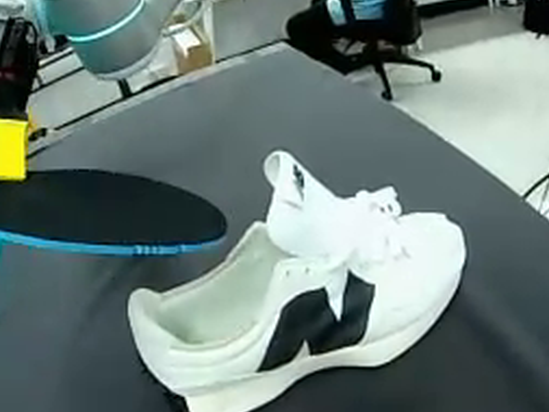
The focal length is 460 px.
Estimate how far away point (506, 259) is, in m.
0.388
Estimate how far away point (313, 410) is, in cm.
34.2
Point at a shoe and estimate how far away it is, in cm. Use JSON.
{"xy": [339, 282], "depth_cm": 33.2}
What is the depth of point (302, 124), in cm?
70.0
